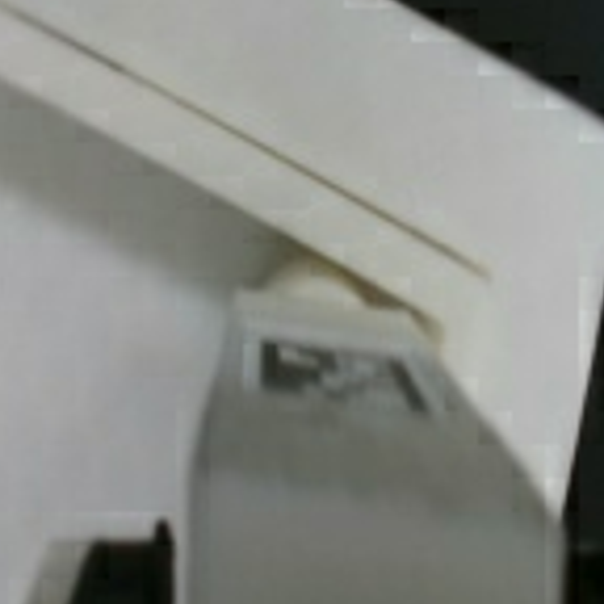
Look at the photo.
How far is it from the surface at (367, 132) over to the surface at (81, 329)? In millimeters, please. 67 mm.
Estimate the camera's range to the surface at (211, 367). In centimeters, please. 14.3 cm.
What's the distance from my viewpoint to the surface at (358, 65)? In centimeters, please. 11.1 cm.
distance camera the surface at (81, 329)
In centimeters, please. 14.2 cm.
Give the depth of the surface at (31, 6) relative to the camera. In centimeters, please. 10.9 cm.
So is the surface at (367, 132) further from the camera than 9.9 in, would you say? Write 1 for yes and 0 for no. 0
